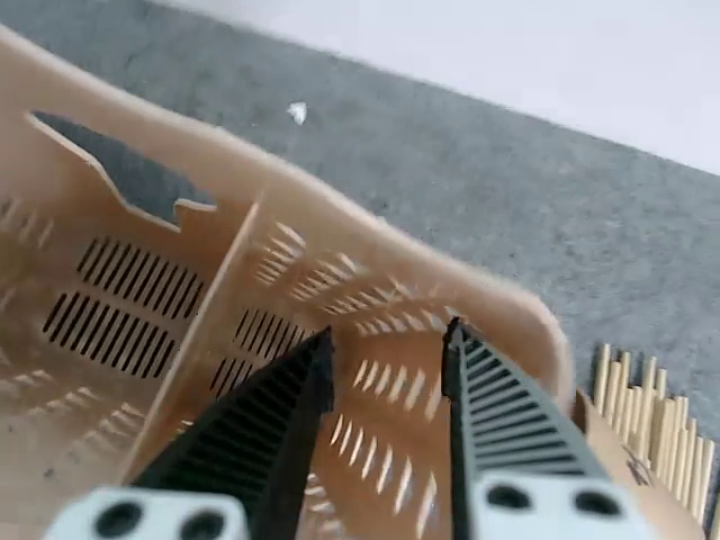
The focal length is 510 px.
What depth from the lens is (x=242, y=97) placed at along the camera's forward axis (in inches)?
11.28

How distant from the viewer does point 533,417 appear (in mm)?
95

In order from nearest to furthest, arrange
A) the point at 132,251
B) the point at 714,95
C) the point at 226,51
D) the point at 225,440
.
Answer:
the point at 225,440 → the point at 132,251 → the point at 226,51 → the point at 714,95

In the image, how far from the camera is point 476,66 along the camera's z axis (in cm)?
34.5

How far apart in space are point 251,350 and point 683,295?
0.287 meters

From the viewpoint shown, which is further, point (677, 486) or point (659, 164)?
point (659, 164)

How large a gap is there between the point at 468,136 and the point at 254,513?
29.1cm

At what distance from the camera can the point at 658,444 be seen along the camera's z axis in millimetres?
307

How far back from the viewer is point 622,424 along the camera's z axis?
302 millimetres

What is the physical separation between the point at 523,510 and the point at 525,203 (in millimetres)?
276

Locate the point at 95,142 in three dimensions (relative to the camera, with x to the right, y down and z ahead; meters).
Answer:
(-0.135, -0.065, 0.262)

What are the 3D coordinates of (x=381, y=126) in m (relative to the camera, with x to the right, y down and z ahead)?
(0.014, -0.087, 0.309)

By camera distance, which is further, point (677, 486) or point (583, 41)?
point (583, 41)

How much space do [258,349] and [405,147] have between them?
0.496 feet

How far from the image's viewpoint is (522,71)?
13.99 inches

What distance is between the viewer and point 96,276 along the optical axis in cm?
23.8

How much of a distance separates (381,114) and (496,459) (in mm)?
259

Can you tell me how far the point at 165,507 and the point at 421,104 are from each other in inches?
11.59

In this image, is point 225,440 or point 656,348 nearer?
point 225,440

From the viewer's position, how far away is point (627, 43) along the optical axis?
1.199 feet

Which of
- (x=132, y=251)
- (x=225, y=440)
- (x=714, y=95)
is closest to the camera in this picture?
(x=225, y=440)

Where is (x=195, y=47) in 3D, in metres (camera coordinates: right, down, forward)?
(-0.092, -0.124, 0.287)

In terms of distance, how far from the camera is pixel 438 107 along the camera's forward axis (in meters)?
0.327
